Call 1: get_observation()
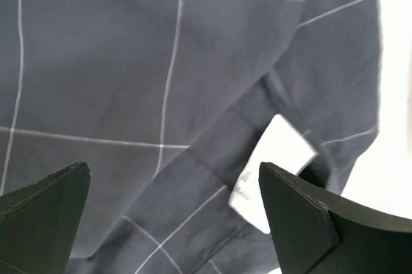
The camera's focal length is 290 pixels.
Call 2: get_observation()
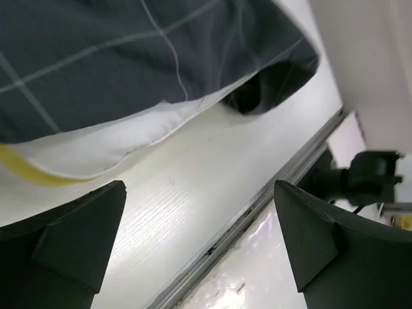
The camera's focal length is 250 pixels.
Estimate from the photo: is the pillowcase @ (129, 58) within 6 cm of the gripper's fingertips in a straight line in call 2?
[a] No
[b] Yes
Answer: [a] No
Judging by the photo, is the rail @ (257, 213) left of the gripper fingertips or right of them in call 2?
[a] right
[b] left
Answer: [a] right
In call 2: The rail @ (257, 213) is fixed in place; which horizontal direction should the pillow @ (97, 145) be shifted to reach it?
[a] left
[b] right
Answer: [b] right
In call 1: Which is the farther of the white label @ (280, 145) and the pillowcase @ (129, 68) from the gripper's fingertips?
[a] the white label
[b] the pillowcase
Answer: [a] the white label
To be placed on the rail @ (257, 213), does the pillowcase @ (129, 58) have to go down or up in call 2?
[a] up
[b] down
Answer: [b] down
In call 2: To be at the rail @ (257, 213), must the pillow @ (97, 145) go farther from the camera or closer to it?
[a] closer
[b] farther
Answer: [b] farther
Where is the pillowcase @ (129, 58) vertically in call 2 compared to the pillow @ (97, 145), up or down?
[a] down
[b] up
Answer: [b] up
